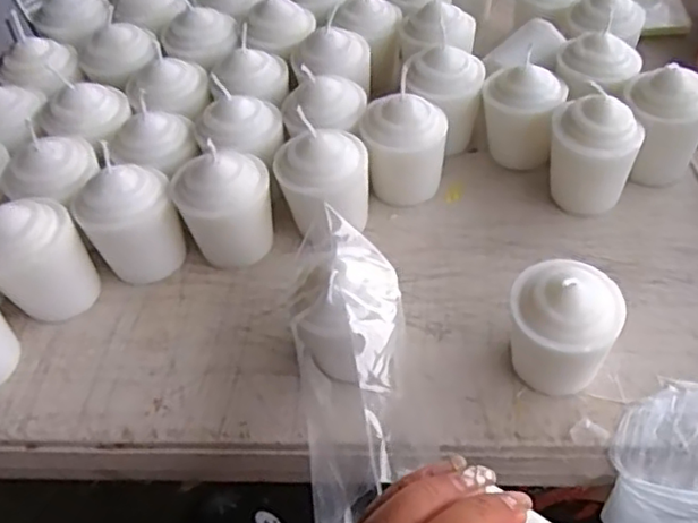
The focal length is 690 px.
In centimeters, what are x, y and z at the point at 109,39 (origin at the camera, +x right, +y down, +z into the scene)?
(-17.6, -16.4, 53.3)

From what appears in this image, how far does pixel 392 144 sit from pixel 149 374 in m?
0.205

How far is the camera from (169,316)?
0.443m

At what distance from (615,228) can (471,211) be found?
0.318 feet

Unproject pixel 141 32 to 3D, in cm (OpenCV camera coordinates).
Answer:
(-15.5, -17.2, 54.0)

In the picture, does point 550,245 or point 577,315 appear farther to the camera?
point 550,245

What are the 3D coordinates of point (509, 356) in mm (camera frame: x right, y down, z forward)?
(92, 54, 390)

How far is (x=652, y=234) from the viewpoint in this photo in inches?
17.41

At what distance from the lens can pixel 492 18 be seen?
620 mm

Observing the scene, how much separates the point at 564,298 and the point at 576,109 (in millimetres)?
153

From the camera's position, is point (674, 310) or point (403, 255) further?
point (403, 255)

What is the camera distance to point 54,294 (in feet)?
1.431

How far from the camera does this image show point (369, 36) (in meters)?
0.534

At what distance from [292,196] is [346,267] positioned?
9.2cm

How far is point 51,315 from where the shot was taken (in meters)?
0.445

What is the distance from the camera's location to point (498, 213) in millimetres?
468

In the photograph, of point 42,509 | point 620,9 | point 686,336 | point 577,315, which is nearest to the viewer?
point 577,315

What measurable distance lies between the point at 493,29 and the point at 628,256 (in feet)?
0.929

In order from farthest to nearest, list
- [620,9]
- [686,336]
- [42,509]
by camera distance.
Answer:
[42,509] > [620,9] > [686,336]

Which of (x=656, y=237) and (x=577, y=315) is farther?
(x=656, y=237)

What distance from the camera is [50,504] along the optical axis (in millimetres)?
1188

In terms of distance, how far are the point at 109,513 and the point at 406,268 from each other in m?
1.010

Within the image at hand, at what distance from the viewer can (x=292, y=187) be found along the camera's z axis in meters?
0.430
